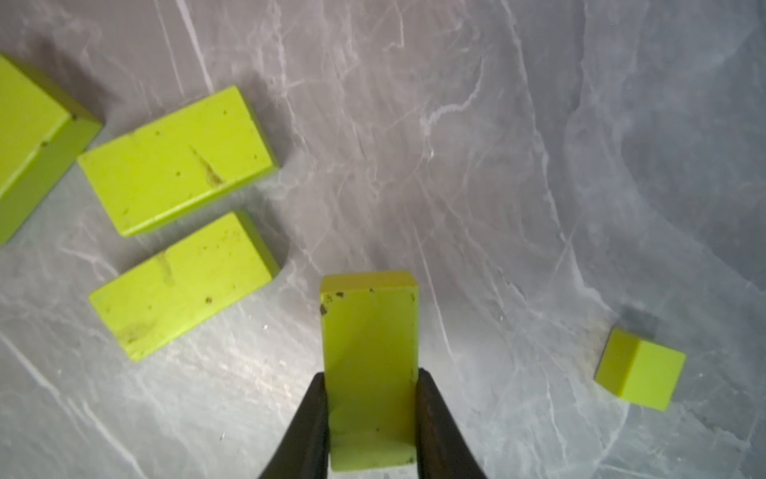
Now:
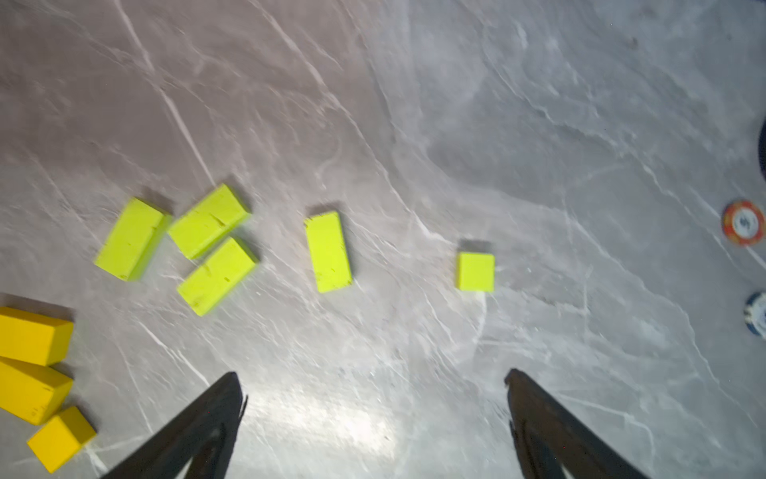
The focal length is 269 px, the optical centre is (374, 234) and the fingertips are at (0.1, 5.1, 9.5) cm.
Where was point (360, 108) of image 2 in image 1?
[536, 17]
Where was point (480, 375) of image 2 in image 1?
out of view
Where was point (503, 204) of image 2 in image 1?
[701, 266]
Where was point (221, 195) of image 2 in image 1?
[223, 110]
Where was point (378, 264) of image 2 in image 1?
[488, 319]
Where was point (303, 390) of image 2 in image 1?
out of view
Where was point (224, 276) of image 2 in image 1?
[203, 292]
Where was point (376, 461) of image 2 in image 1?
out of view
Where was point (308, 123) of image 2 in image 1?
[433, 11]
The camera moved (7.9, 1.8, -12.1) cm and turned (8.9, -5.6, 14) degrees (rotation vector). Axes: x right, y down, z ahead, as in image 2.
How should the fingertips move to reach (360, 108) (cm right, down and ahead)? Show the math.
In image 1: (536, 17)
Lens distortion: small
Corrected for the turn = (536, 17) rotated by (-8.9, 5.6, -14) degrees = (502, 37)
Disparity in x = 502 - 360 = 142 px
Pixels from centre = 502 - 374 = 128 px
Depth = (focal length * move right - pixels from centre * move ahead) / disparity = (269 * 7.9 - 128 * (-12.1)) / 142 = (2125.1 - (-1548.8)) / 142 = 3673.9 / 142 = 25.9 cm
Right of the camera: about -1.4 cm
Down from the camera: about -11.3 cm
Offset = (right, down, depth) - fingertips = (-1.4, -11.3, 25.9) - (0.1, 5.1, 9.5) = (-1.5, -16.4, 16.4) cm
Is that point where the fingertips would close? no
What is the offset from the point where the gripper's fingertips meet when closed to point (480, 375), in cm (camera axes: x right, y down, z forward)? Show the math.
In image 1: out of view, so can't triangulate
Depth by eye: about 24.2 cm
Right of the camera: about 9.6 cm
Down from the camera: about 11.8 cm
Offset = (right, down, depth) - fingertips = (9.6, 11.8, 24.2) - (0.1, 5.1, 9.5) = (9.5, 6.7, 14.7) cm
Is that point where the fingertips would close? no
